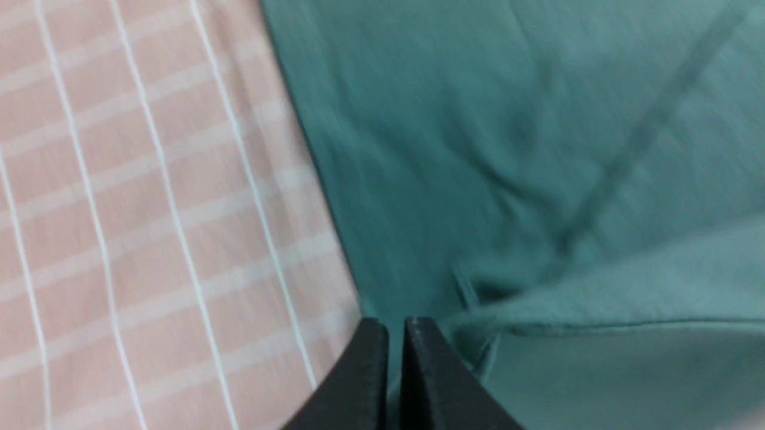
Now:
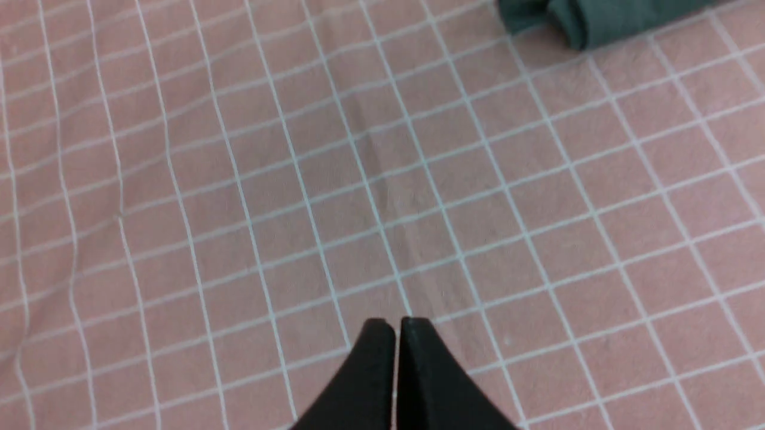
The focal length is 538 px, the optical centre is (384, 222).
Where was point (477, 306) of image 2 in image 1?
out of view
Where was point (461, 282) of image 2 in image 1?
out of view
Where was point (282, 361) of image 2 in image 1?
out of view
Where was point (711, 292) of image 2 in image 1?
out of view
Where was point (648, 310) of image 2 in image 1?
out of view
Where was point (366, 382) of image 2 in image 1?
on the gripper
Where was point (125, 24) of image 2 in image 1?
out of view
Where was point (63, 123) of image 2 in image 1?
out of view
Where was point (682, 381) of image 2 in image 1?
out of view
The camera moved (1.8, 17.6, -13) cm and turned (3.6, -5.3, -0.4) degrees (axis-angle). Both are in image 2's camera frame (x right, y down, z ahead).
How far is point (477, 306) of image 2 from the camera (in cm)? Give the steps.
Match in image 1: out of view, so can't triangulate
Depth by eye: about 36.6 cm
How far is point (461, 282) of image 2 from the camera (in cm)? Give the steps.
Match in image 1: out of view, so can't triangulate
Depth by eye: about 37.2 cm
